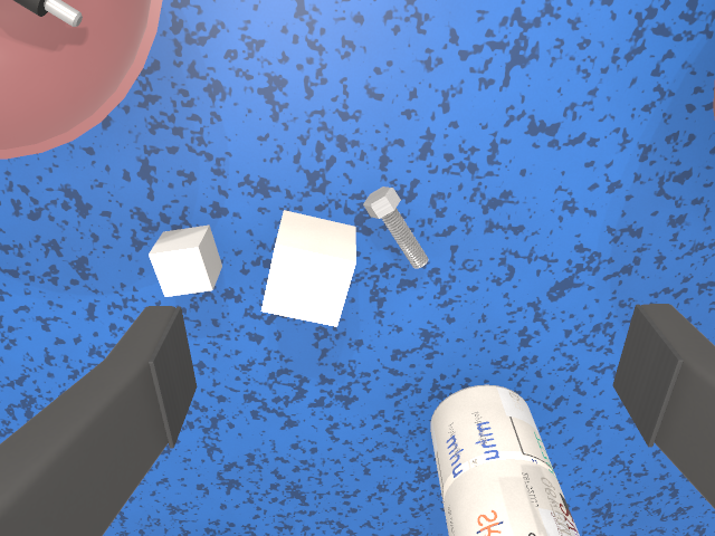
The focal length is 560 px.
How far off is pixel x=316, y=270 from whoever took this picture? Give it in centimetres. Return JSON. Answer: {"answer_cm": 21.6}
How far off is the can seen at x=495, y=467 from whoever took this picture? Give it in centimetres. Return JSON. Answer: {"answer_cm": 23.9}
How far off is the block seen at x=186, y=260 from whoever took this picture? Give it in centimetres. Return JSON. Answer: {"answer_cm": 22.6}
